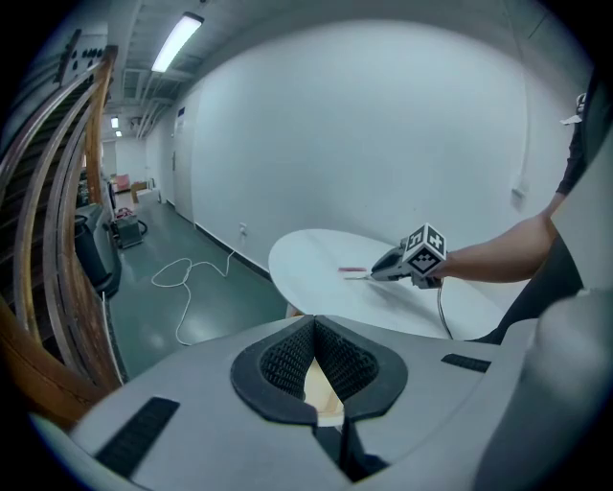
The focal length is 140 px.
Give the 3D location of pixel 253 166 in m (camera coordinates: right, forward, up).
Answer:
(-0.444, 1.008, 0.609)

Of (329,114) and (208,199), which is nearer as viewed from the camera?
(329,114)

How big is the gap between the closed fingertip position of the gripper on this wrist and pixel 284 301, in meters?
1.174

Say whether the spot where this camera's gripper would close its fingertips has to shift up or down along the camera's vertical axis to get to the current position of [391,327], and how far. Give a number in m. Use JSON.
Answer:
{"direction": "down", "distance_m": 0.137}

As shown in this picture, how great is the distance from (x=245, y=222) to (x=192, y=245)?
93.8cm

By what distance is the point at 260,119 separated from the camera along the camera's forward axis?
84.5 centimetres

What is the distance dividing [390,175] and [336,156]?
304mm

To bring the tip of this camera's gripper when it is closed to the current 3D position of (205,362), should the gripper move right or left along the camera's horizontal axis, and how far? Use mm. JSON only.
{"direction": "left", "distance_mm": 52}

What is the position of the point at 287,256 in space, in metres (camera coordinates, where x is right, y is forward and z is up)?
(-0.070, 0.448, -0.038)

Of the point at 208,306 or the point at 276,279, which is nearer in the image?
the point at 276,279

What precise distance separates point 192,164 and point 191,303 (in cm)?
175.4

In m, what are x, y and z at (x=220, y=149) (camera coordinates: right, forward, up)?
(-0.868, 1.125, 0.926)

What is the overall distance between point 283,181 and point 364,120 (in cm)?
61.0

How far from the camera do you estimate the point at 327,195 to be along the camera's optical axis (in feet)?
2.698

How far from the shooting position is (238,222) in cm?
130.5

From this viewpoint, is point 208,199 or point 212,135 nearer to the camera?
point 212,135

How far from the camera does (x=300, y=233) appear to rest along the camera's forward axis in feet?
2.000

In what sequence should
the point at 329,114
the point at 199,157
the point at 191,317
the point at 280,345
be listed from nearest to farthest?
the point at 280,345, the point at 329,114, the point at 191,317, the point at 199,157

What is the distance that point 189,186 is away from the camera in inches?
64.77

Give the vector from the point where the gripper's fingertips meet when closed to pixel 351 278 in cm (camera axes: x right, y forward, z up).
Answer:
(11.2, 30.3, -4.8)

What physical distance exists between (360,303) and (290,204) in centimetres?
79.7

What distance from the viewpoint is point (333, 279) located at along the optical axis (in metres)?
0.395

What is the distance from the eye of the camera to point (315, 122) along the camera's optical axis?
0.696 m

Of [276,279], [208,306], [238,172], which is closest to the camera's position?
[276,279]

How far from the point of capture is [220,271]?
4.209ft

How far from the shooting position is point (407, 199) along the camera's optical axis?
62.9cm

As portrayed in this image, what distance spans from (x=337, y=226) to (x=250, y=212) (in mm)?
769
